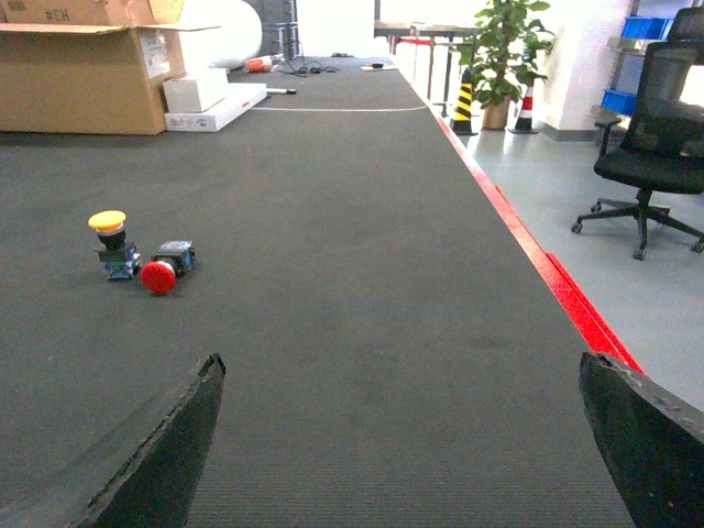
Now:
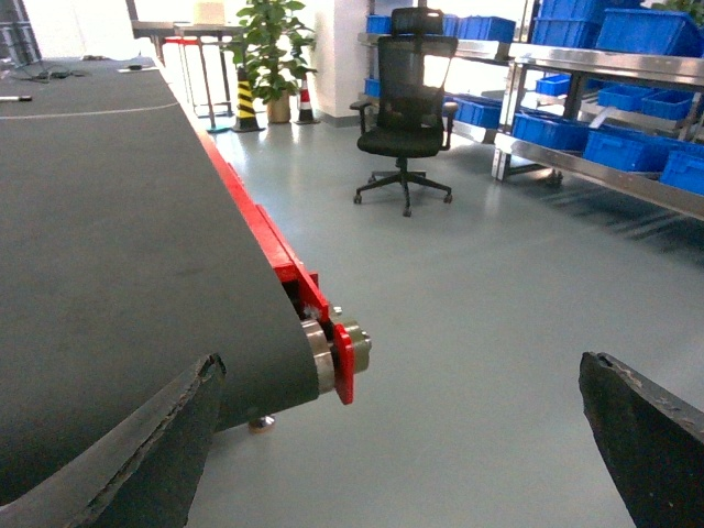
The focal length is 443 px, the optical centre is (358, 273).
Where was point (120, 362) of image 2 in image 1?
[425, 472]
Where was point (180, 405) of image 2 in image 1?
on the gripper
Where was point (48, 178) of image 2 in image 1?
[316, 179]
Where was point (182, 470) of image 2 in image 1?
on the gripper
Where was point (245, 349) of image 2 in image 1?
[596, 509]
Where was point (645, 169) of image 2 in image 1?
out of view
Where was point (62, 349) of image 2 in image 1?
[354, 424]
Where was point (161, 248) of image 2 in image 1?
[443, 294]
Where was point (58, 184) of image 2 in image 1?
[325, 186]
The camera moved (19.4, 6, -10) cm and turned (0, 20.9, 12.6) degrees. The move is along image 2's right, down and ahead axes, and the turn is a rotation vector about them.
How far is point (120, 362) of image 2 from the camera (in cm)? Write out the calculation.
In image 1: (425, 472)
Lens distortion: small
Without the rotation = (425, 472) rotated by (0, -20.9, -12.6) degrees = (305, 469)
Parallax in x = 305 - 120 = 185 px
Pixels from centre = 305 - 358 = -53 px
Depth = (focal length · move right - pixels from centre · move ahead) / parallax = (443 · 19.4 - (-53) · (-10)) / 185 = (8594.2 - 530) / 185 = 8064.2 / 185 = 43.6 cm
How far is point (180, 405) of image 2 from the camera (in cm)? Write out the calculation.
In image 1: it moves with the camera, so can't triangulate
Depth ≈ 8.0 cm
